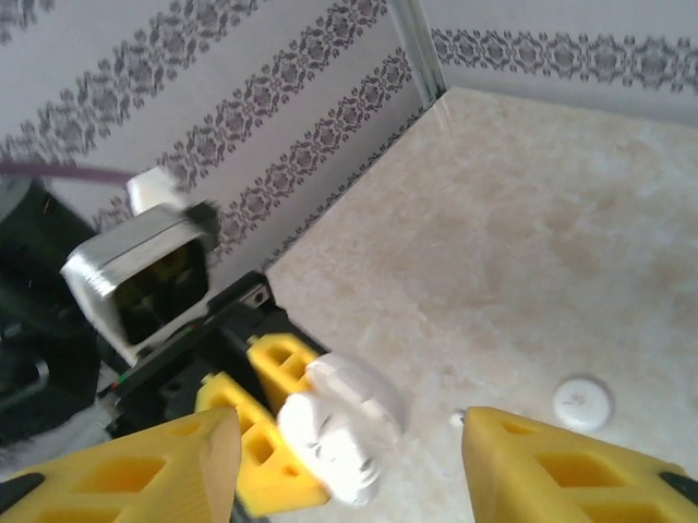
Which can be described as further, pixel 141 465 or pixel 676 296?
pixel 676 296

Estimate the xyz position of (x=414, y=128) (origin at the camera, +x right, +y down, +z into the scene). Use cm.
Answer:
(12.2, -25.7, 79.6)

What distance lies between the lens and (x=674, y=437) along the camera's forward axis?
370 mm

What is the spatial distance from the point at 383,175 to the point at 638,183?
0.380m

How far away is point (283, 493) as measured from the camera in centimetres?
15.7

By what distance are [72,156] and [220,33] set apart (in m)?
0.265

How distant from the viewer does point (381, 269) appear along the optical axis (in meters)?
0.632

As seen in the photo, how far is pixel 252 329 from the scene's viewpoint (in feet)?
0.648

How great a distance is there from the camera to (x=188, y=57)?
0.593 meters

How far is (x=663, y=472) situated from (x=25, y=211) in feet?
0.804

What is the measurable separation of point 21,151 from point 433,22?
2.194 feet

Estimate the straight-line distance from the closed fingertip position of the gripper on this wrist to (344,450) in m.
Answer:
0.060

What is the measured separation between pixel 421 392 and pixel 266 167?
1.502 ft

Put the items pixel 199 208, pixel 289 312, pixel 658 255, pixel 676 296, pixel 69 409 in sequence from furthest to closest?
1. pixel 289 312
2. pixel 658 255
3. pixel 676 296
4. pixel 69 409
5. pixel 199 208

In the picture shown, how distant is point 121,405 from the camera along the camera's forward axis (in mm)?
171

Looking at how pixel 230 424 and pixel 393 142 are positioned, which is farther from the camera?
pixel 393 142

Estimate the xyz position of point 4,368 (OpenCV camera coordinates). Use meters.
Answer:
(-0.181, 0.054, 0.223)

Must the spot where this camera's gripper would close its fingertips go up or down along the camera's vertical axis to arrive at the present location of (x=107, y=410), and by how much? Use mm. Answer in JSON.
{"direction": "down", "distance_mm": 24}

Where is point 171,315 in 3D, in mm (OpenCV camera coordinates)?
(-72, 20, 173)

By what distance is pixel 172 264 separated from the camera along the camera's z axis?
15.6 cm

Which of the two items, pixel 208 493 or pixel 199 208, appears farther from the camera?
pixel 199 208

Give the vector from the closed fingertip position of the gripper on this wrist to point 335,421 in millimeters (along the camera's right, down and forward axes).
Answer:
(-6, 20, 58)

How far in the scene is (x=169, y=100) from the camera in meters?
0.603

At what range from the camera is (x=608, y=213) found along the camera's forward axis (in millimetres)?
522

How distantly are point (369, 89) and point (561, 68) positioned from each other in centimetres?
32.4

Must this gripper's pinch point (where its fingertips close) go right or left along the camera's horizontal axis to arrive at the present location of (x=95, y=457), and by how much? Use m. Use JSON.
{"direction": "left", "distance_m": 0.042}

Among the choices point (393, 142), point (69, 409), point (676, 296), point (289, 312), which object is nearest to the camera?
point (69, 409)
